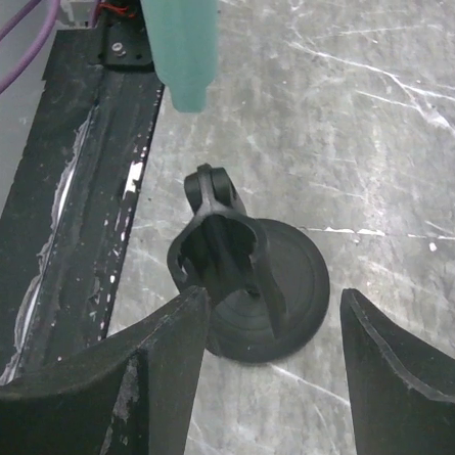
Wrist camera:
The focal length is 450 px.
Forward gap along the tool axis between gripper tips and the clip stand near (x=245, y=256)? 0.036 metres.
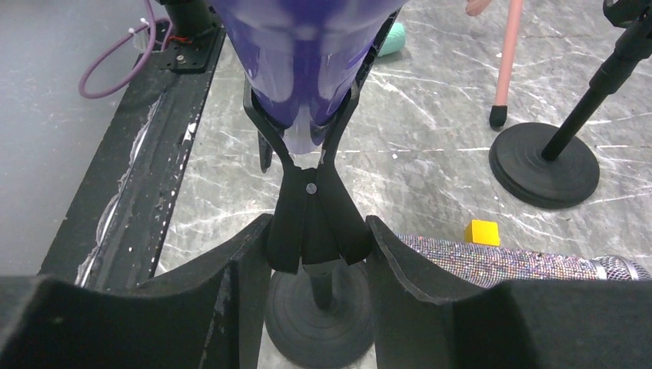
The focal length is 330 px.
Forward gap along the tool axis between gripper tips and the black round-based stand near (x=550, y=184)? 0.149 metres.
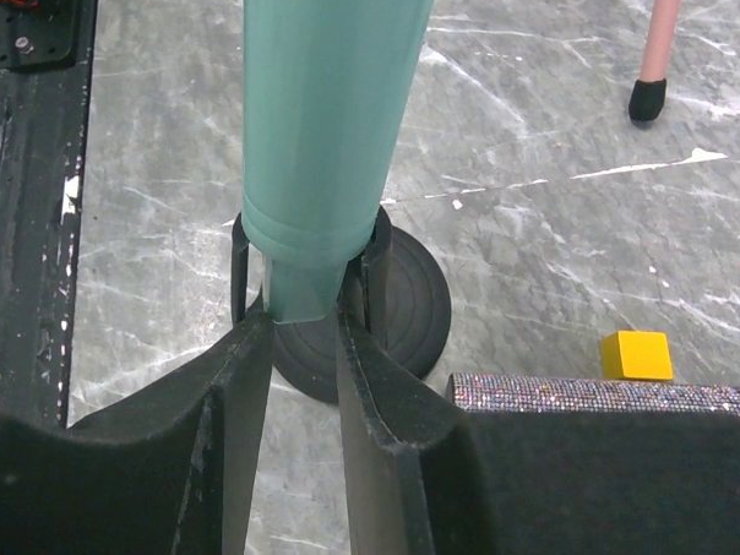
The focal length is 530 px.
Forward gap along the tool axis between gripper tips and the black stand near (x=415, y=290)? 0.110 metres.
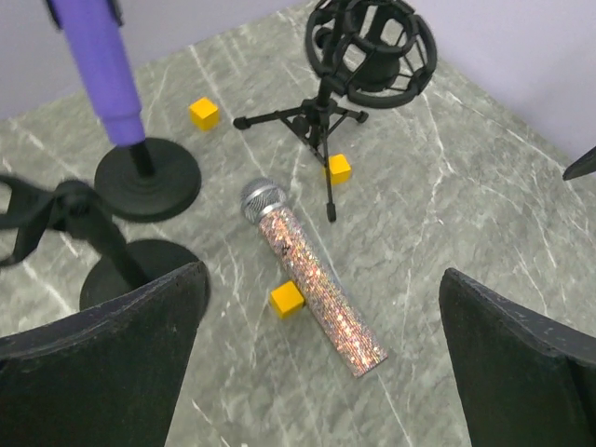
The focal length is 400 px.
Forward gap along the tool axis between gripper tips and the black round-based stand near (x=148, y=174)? 0.234 metres.
